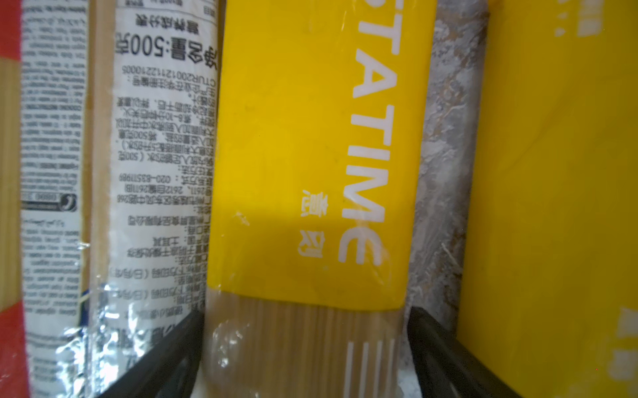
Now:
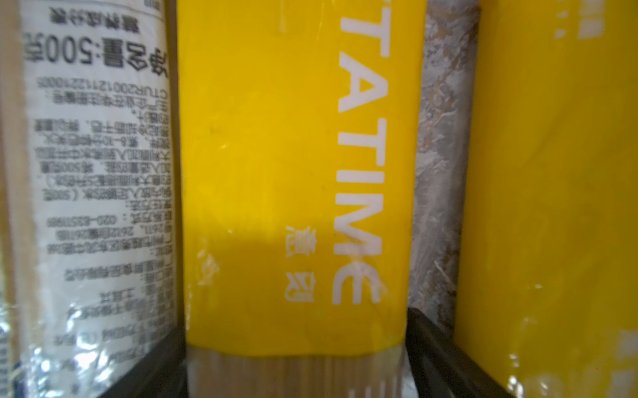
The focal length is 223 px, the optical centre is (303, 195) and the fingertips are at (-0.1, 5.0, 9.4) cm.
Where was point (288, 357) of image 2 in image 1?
[295, 303]
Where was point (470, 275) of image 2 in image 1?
[474, 256]
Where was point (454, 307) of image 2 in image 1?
[459, 290]
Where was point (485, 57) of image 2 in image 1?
[492, 56]
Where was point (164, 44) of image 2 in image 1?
[216, 43]
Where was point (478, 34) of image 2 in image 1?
[487, 36]
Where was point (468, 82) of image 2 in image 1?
[477, 78]
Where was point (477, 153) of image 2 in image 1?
[482, 141]
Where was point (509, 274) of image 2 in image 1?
[509, 253]
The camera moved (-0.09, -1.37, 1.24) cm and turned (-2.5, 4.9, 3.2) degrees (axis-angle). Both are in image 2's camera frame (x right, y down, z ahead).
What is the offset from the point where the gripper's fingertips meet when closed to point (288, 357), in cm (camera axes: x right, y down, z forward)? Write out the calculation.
In image 1: (295, 303)
Lens distortion: small
Without the rotation = (295, 303) rotated by (2.5, -4.9, -3.2) degrees = (282, 293)
Disparity in y = 293 - 357 = -64 px
Pixels from centre = 293 - 195 = 98 px
Depth = (focal length × move down - pixels from centre × move ahead) / disparity = (223 × (-1.37) - 98 × 1.24) / (-64) = (-305.51 - 121.52) / (-64) = -427.03 / (-64) = 6.7 cm
Right of the camera ≈ -0.5 cm
Down from the camera ≈ 4.6 cm
From the fingertips = (right, down, depth) - fingertips = (-0.5, 4.6, 6.7) - (-0.1, 5.0, 9.4) = (-0.4, -0.4, -2.7) cm
If I closed now, would that point be between the fingertips? maybe
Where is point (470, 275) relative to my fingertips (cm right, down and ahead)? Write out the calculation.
In image 1: (474, 256)
Lens distortion: small
Without the rotation = (474, 256) rotated by (2.5, -4.9, -3.2) degrees = (447, 234)
Disparity in y = 234 - 275 = -41 px
Pixels from centre = 234 - 195 = 39 px
Depth = (focal length × move down - pixels from centre × move ahead) / disparity = (223 × (-1.37) - 39 × 1.24) / (-41) = (-305.51 - 48.36) / (-41) = -353.87 / (-41) = 8.6 cm
Right of the camera ≈ 6.5 cm
Down from the camera ≈ 2.9 cm
From the fingertips = (right, down, depth) - fingertips = (6.5, 2.9, 8.6) - (-0.1, 5.0, 9.4) = (6.6, -2.1, -0.8) cm
If I closed now, would that point be between the fingertips? no
